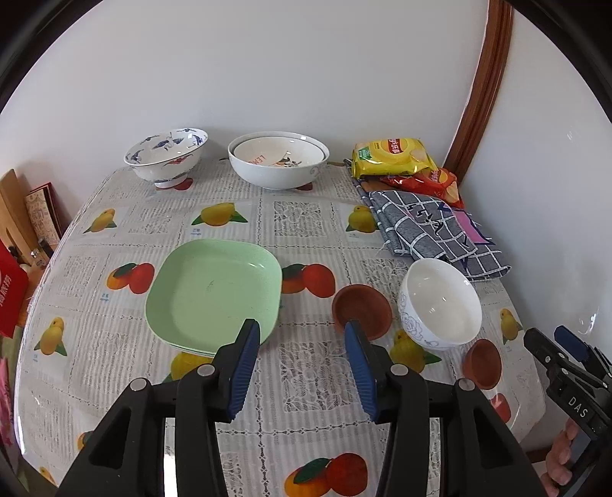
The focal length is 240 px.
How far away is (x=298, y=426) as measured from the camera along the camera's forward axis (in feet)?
0.625

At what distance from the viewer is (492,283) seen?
34.9 centimetres

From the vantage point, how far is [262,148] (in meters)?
0.466

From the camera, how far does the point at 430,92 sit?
419 mm

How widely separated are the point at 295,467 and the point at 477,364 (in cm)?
25.6

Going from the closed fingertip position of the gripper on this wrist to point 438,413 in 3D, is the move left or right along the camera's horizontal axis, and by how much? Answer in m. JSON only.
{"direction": "right", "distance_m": 0.049}

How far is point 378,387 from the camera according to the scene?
70 millimetres

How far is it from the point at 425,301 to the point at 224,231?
0.307 m

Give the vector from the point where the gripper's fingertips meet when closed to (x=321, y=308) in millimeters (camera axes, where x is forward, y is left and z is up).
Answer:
(150, -23, -16)

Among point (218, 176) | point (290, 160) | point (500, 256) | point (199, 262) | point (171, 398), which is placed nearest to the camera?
point (171, 398)

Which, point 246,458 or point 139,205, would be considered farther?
point 139,205

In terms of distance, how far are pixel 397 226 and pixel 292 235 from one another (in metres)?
0.162

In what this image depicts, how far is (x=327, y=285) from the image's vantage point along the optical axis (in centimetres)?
30.2

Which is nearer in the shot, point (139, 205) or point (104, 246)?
point (104, 246)

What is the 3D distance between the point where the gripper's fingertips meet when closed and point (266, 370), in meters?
0.124

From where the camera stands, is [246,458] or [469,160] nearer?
[246,458]

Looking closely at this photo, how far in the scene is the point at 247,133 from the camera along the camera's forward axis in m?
0.478

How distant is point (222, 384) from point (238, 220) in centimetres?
31.3

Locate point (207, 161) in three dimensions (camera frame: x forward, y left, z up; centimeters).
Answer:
(48.1, 22.1, 24.5)

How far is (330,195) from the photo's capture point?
0.440 meters

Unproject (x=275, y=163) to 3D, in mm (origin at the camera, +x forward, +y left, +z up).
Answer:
(468, 56, 218)

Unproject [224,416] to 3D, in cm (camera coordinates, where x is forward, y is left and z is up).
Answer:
(6.2, 2.5, -4.9)

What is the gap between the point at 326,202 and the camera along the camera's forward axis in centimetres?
40.4

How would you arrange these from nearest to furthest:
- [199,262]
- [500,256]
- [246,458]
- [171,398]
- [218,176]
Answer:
[171,398]
[246,458]
[199,262]
[500,256]
[218,176]

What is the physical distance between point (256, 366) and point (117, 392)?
0.167 metres

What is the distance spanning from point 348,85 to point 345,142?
15.2 centimetres

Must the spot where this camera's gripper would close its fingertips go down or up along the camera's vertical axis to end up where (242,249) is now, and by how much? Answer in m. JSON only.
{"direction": "up", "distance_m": 0.055}
